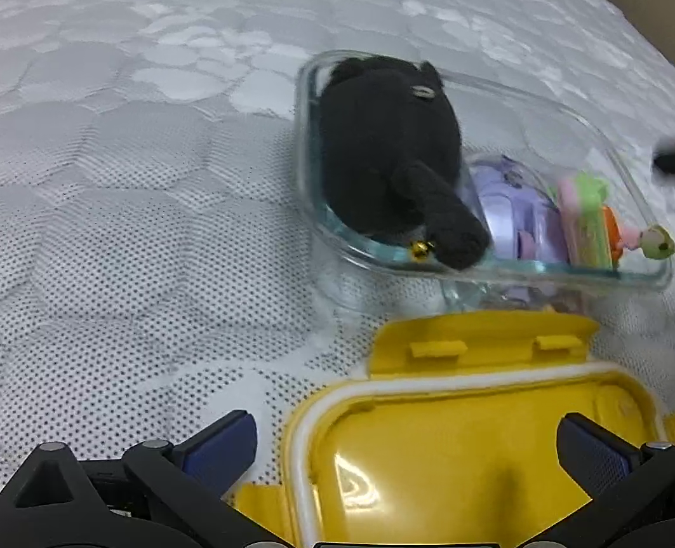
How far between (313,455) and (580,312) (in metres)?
0.17

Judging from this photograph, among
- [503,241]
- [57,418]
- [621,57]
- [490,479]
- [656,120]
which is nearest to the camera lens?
[57,418]

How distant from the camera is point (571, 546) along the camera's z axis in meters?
0.06

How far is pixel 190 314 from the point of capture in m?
0.19

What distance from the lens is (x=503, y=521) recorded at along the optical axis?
162 mm

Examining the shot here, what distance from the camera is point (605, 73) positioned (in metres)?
0.49

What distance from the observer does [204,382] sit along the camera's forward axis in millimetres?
171

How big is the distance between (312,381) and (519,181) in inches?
5.98

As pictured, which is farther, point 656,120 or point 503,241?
point 656,120

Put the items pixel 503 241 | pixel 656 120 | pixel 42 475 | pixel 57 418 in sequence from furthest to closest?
pixel 656 120 → pixel 503 241 → pixel 57 418 → pixel 42 475

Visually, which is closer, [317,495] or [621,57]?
[317,495]

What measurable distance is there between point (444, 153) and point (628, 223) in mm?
110

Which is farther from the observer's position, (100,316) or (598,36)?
(598,36)

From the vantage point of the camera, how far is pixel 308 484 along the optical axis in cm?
15.4

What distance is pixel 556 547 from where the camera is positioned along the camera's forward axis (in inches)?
2.22

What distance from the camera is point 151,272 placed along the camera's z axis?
194mm

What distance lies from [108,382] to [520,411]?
170 mm

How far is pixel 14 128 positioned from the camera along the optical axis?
22.1 centimetres

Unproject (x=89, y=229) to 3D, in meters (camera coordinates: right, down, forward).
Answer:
(-0.115, -0.021, 0.197)

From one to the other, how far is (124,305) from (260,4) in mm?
300

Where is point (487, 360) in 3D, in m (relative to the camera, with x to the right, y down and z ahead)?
(0.065, 0.037, 0.197)

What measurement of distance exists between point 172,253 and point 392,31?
0.975ft

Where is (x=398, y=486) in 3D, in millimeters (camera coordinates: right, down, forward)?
(21, 79, 163)
